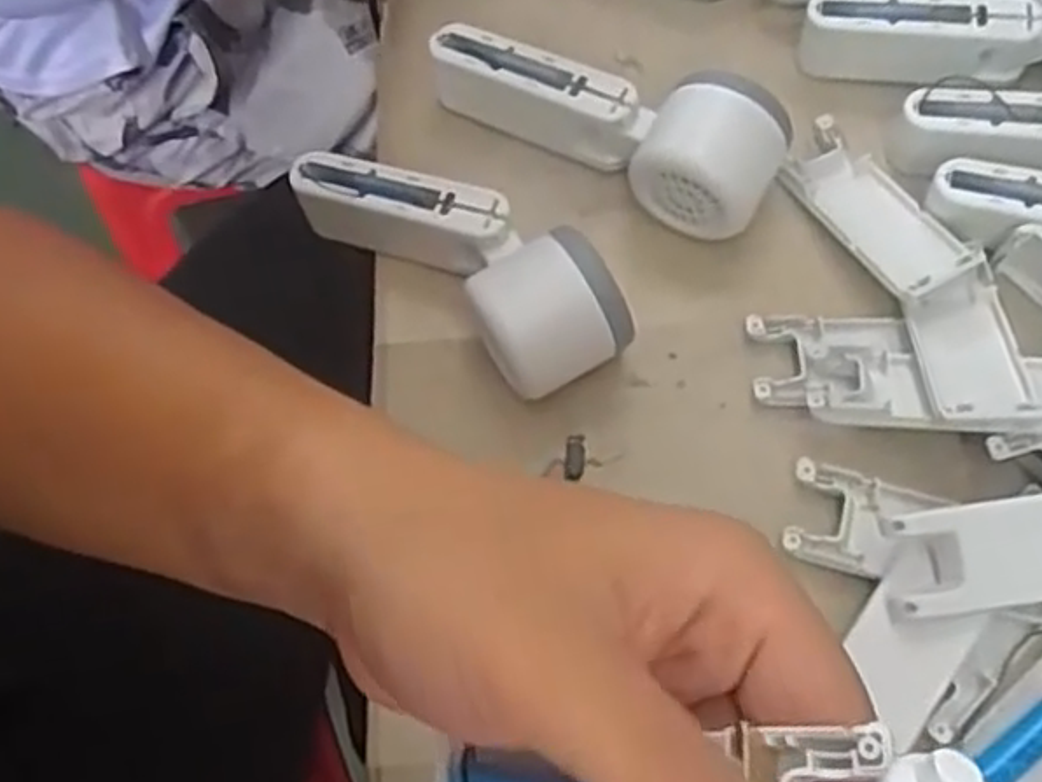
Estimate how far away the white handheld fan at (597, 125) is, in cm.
48.0
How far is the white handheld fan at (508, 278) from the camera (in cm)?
46.0
